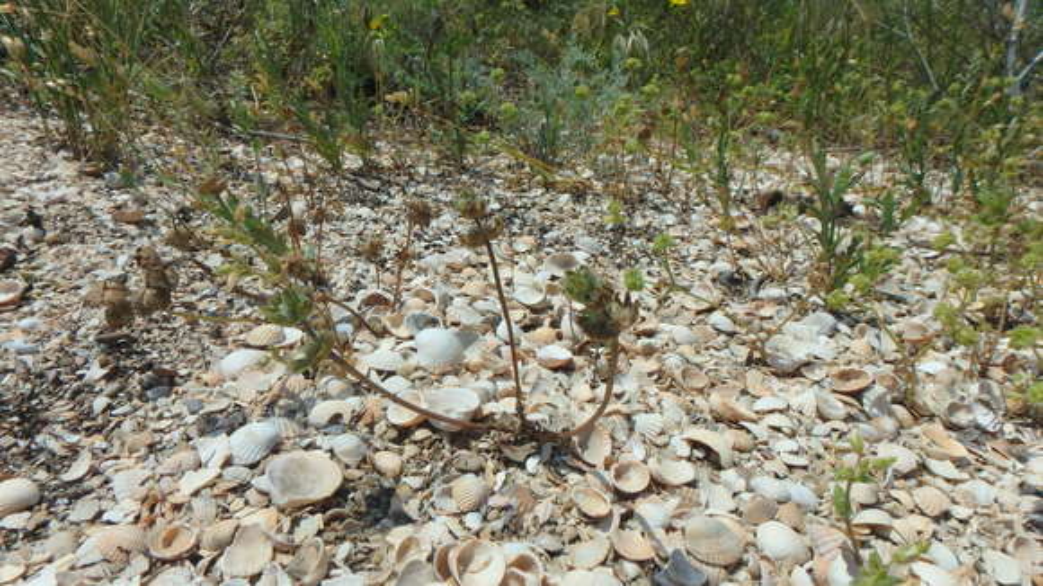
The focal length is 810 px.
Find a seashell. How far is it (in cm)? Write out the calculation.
Position in the image: (301, 479)
Edges: (268, 484), (342, 473)
Span in the image = sqrt((342 - 268)^2 + (484 - 473)^2) = 75 px
Actual span ≈ 3.0 cm
Depth = focal length * actual span / span in the image = 810 * 3.0 / 75 = 32.4 cm
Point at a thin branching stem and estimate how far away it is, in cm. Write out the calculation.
Position in the image: (509, 333)
Edges: (490, 239), (524, 426)
Span in the image = sqrt((524 - 490)^2 + (426 - 239)^2) = 190 px
Actual span ≈ 8.1 cm
Depth = focal length * actual span / span in the image = 810 * 8.1 / 190 = 34.5 cm
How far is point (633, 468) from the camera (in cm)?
34.2
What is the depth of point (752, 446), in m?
0.36
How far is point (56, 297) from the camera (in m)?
0.43
